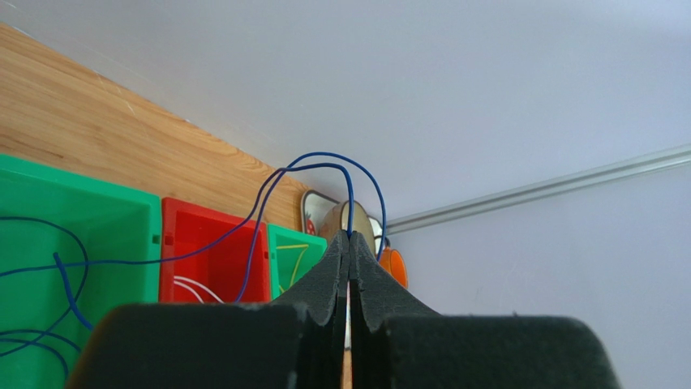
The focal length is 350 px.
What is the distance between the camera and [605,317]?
2.155 ft

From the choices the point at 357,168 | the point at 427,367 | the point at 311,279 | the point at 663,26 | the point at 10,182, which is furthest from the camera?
the point at 357,168

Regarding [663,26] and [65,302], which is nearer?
[65,302]

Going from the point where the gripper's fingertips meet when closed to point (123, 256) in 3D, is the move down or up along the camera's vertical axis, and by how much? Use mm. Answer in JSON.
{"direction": "down", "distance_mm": 25}

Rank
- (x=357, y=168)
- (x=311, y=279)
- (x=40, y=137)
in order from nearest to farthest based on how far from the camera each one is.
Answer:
(x=311, y=279) → (x=40, y=137) → (x=357, y=168)

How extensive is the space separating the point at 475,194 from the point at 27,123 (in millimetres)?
737

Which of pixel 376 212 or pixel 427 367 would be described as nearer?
pixel 427 367

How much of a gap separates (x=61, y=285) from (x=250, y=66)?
24.3 cm

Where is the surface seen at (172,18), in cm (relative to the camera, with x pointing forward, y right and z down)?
(28.4, -14.7, -14.7)

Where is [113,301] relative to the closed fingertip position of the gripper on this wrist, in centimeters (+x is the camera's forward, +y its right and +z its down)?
(9.7, -16.8, 5.5)

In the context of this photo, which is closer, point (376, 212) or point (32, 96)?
point (32, 96)

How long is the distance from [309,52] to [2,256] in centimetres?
28.3

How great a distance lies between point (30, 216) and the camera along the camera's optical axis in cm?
24.7

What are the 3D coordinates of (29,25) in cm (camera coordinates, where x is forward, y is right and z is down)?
(27.6, -25.5, -13.6)

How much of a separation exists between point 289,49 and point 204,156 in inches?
6.95

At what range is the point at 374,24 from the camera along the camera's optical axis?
1.032 ft

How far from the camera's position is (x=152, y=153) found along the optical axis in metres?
0.360

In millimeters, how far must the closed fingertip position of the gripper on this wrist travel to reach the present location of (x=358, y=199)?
563

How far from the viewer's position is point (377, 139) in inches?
19.95

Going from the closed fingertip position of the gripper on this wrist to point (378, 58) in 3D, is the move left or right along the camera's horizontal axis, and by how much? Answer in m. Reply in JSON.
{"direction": "right", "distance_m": 0.029}

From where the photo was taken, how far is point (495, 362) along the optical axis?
0.030 metres

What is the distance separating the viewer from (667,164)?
2.187 ft

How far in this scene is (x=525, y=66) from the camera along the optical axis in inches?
15.38

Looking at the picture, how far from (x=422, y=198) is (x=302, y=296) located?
2.296 feet

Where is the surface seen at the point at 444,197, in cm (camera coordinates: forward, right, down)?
(77.0, 20.4, 0.0)

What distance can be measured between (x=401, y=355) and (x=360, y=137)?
0.474 metres

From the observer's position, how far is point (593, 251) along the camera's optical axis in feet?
2.277
